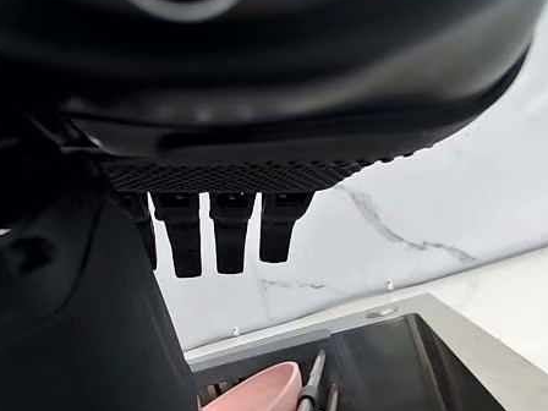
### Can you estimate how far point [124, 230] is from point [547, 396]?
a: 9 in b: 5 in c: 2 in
b: 5 in

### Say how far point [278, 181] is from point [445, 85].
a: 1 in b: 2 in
b: 2 in

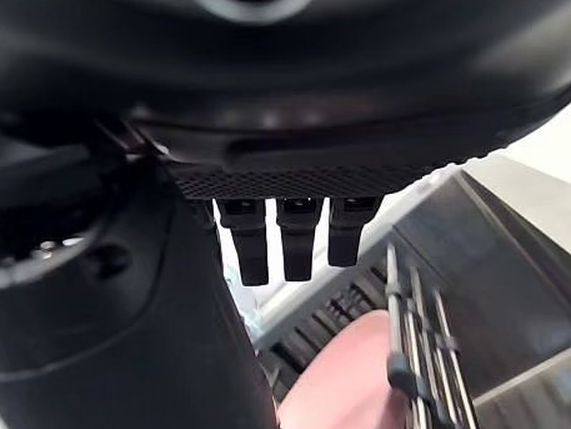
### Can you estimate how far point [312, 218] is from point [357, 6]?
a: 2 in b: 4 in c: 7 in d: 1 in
b: 4 in

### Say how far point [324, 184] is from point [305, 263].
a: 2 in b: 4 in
b: 4 in

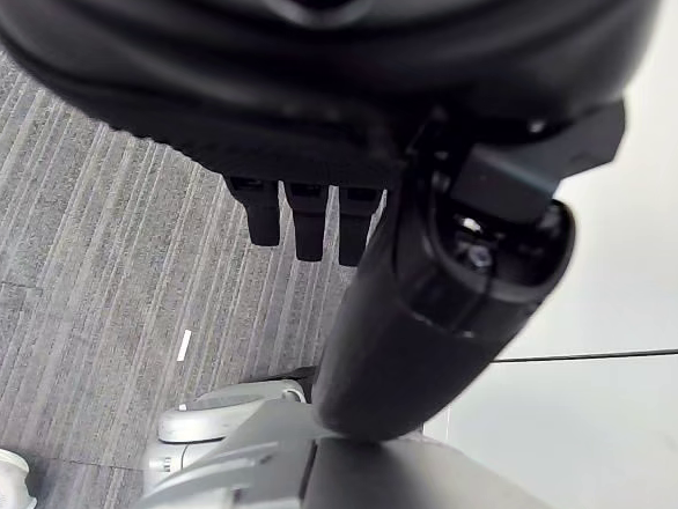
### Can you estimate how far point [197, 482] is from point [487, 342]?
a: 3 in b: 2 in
a: 3 in

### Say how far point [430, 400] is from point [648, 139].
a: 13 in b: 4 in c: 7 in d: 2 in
a: 13 in

